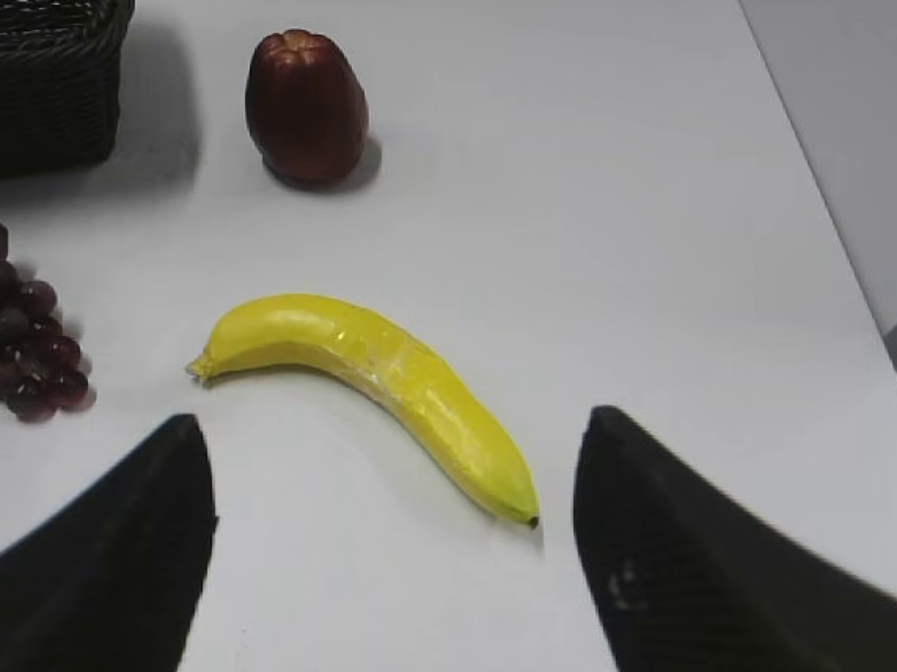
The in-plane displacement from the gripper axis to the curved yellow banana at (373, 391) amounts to 0.9 cm left and 10.6 cm down.
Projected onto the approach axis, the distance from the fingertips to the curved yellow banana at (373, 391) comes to 21.0 cm.
